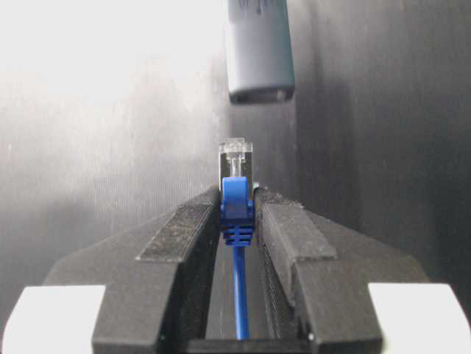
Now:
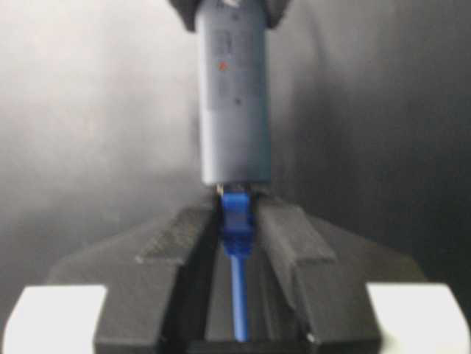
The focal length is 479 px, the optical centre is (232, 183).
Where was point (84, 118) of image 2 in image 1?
[110, 109]
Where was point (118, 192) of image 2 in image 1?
[141, 177]
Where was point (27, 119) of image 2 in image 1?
[56, 110]
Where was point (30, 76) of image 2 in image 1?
[60, 71]
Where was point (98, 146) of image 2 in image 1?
[124, 135]
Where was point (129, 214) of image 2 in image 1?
[152, 198]
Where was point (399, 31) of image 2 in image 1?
[408, 26]
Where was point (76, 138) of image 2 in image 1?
[103, 128]
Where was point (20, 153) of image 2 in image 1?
[50, 142]
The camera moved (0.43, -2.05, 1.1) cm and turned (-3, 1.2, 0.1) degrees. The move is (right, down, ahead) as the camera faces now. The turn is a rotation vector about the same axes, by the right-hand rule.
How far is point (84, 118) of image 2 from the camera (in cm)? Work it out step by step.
Same point in image 1: (110, 109)
Lens distortion: small
With the camera's turn undone = (110, 109) rotated by (3, -1.2, -0.1) degrees = (98, 83)
Shift in y = 83 - 118 = -35 px
Pixels from centre = 83 - 183 = -100 px
Depth = (focal length * move down - pixels from centre * move ahead) / shift = (479 * (-2.05) - (-100) * 1.1) / (-35) = (-981.95 - (-110)) / (-35) = -871.95 / (-35) = 24.9 cm
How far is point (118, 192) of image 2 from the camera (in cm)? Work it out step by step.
Same point in image 1: (141, 177)
Lens distortion: small
With the camera's turn undone = (141, 177) rotated by (3, -1.2, -0.1) degrees = (130, 152)
Shift in y = 152 - 192 = -40 px
Pixels from centre = 152 - 183 = -31 px
Depth = (focal length * move down - pixels from centre * move ahead) / shift = (479 * (-2.05) - (-31) * 1.1) / (-40) = (-981.95 - (-34.1)) / (-40) = -947.85 / (-40) = 23.7 cm
